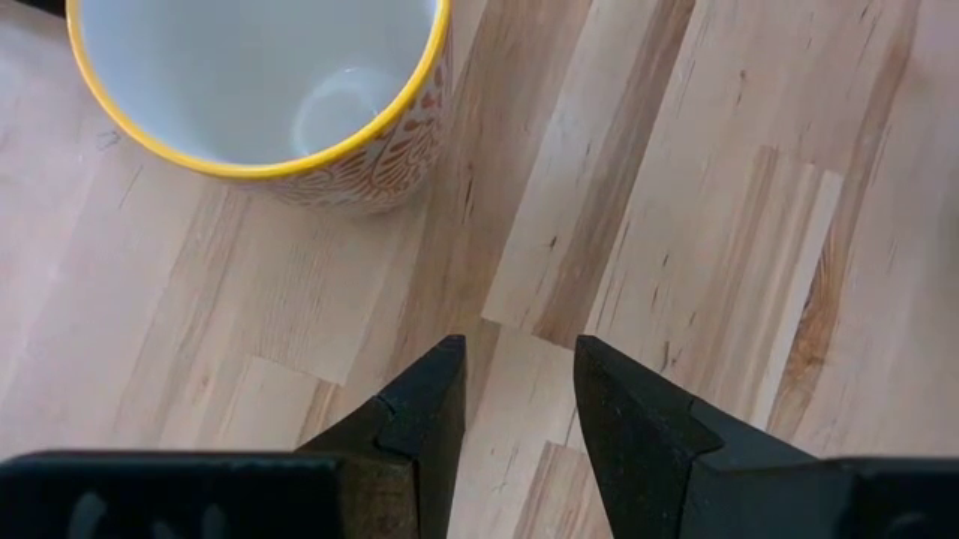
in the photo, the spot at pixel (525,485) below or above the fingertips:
below
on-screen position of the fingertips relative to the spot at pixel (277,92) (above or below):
below
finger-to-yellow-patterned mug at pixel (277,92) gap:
160 millimetres
